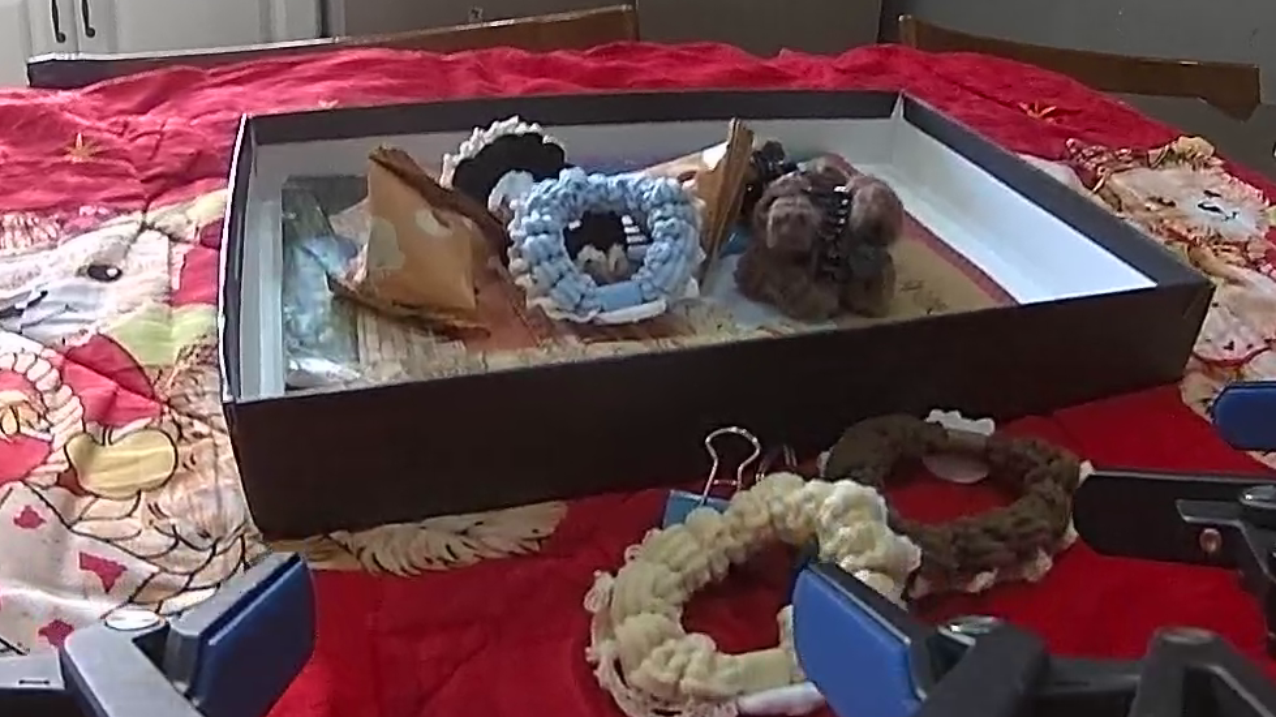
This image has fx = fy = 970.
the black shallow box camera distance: 272 mm
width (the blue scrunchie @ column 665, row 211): 61 mm
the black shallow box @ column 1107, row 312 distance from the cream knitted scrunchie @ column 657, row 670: 191 mm
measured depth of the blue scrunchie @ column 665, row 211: 313 mm
